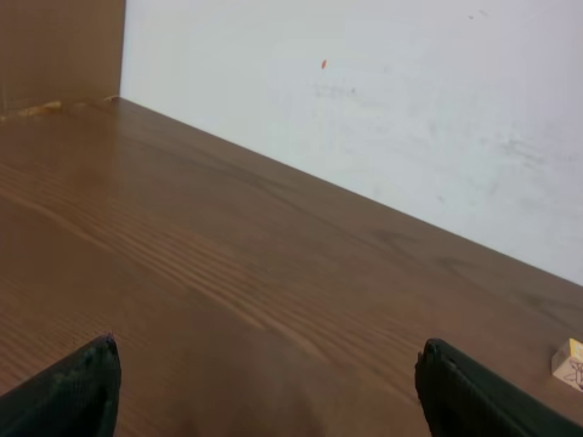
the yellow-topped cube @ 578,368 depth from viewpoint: 0.359 meters
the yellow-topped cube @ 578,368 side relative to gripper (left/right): right
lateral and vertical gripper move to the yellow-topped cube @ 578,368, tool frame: right: 0.284 meters; down: 0.210 meters
